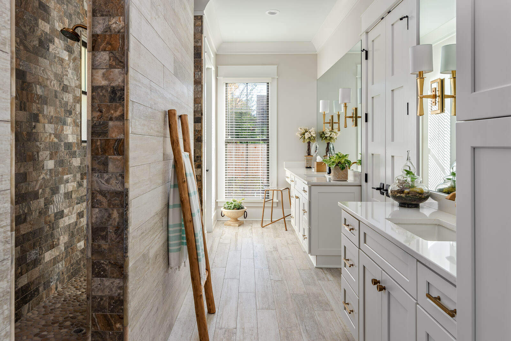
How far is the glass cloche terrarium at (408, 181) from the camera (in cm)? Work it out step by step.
Endpoints: (407, 152), (429, 196)
Actual size ≈ 30.3 cm
Size in pixels = √((429 - 407)² + (196 - 152)²) = 49 px
Focal length ≈ 320 px
Depth = focal length · actual size / size in pixels = 320 · 30.3 / 49 = 197.9 cm
